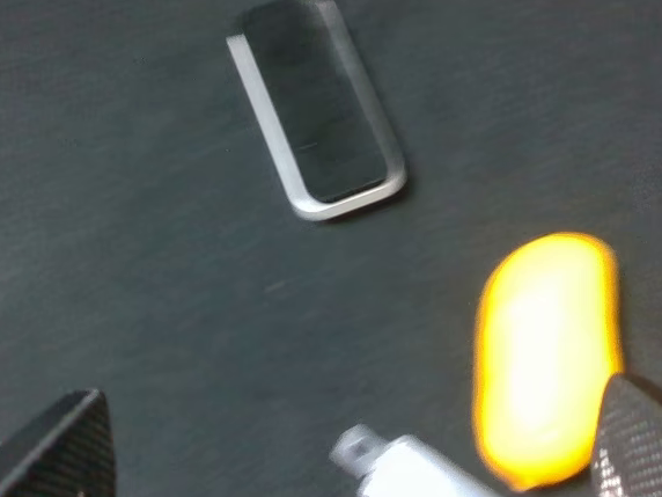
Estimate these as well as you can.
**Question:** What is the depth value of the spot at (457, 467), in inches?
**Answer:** 13.7 inches.

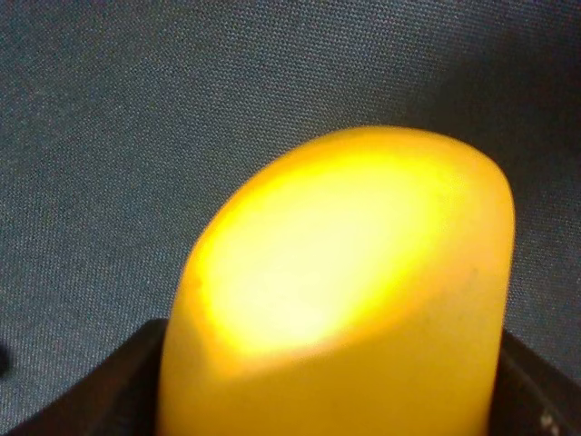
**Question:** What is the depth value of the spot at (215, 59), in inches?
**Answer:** 9.5 inches.

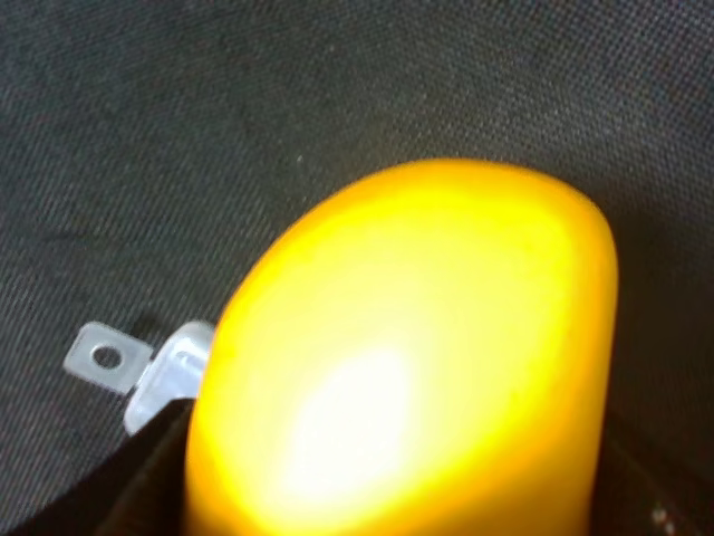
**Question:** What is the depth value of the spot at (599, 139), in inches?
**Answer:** 7.0 inches.

